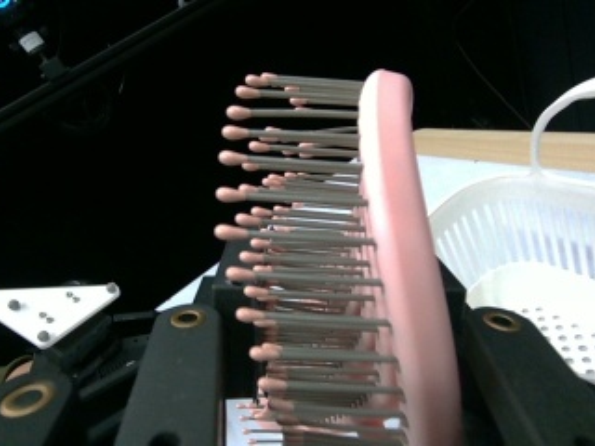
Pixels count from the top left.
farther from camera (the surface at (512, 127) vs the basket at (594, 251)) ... the surface at (512, 127)
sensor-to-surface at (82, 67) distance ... 33 inches
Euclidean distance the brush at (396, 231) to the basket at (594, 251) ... 9 inches
